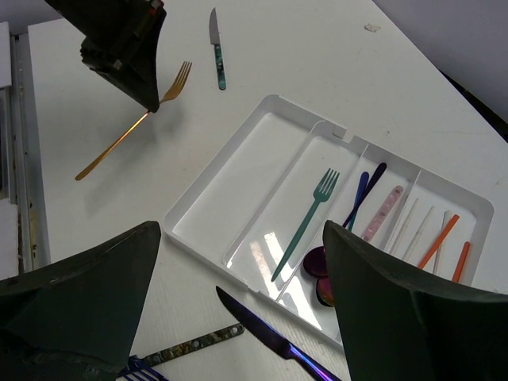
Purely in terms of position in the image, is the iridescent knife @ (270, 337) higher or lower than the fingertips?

lower

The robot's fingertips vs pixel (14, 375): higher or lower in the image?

higher

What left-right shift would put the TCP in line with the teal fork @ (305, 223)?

7.6 cm to the right

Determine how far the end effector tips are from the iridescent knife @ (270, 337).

26.0 cm

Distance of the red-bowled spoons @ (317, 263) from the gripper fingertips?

25.0 cm

